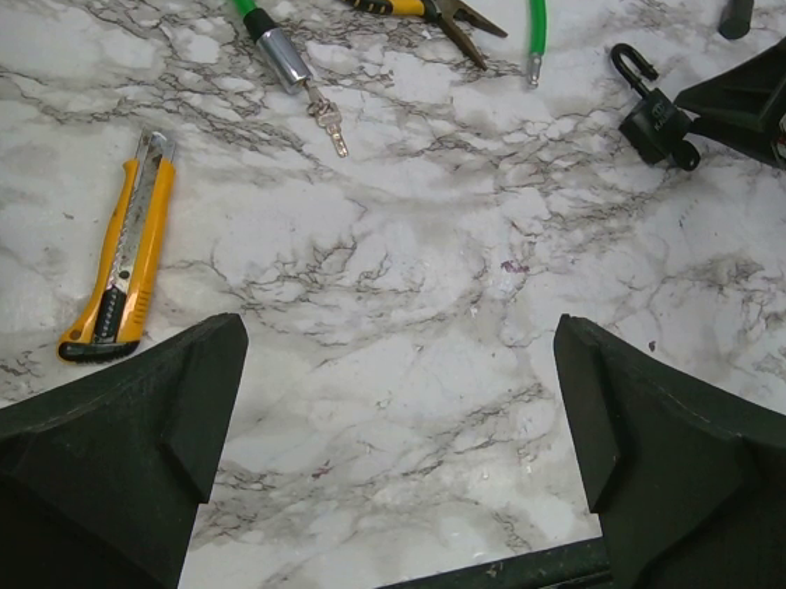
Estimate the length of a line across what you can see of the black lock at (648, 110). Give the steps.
Physical span ≈ 5.0 cm
Endpoints: (621, 130), (667, 98)
Apparent span = √((667 - 621)² + (130 - 98)²) = 56 px
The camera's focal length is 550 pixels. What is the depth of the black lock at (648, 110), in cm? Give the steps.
Depth = focal length · physical span / apparent span = 550 · 5.0 / 56 = 49.1 cm
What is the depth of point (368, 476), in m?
0.358
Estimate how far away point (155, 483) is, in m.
0.103
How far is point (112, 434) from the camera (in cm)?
8.8
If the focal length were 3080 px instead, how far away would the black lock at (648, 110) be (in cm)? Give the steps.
Depth = focal length · physical span / apparent span = 3080 · 5.0 / 56 = 275.0 cm
